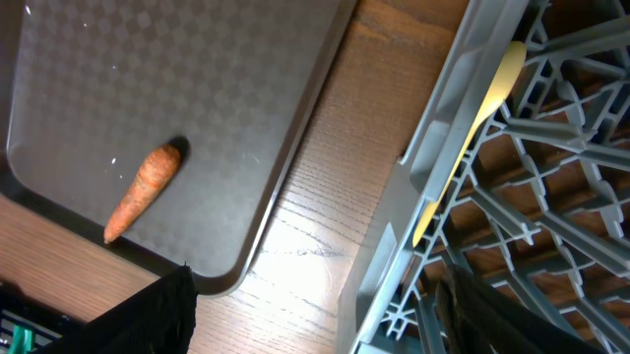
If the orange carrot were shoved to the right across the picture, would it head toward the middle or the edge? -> The middle
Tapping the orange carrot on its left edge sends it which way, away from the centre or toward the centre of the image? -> Toward the centre
